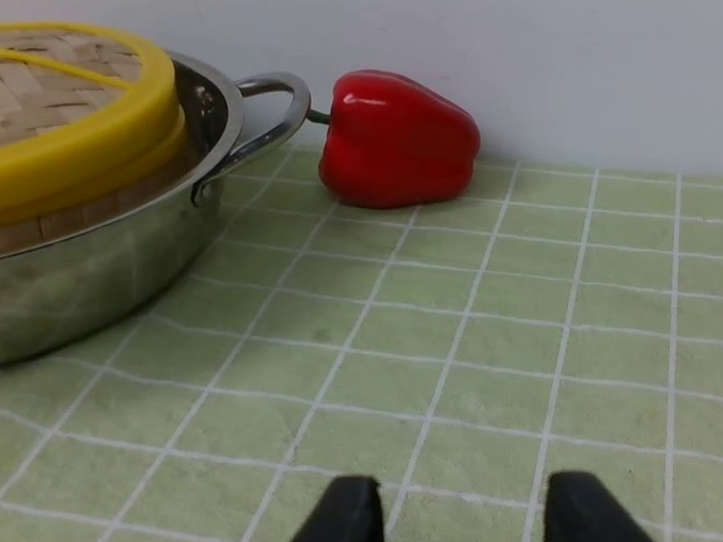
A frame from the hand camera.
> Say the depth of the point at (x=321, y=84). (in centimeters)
59.0 cm
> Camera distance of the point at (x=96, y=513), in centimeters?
34.4 cm
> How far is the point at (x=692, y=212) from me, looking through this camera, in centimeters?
51.1 cm
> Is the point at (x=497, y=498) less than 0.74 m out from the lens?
yes
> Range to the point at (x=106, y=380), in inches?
16.2 in
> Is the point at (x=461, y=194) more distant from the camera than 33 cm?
yes
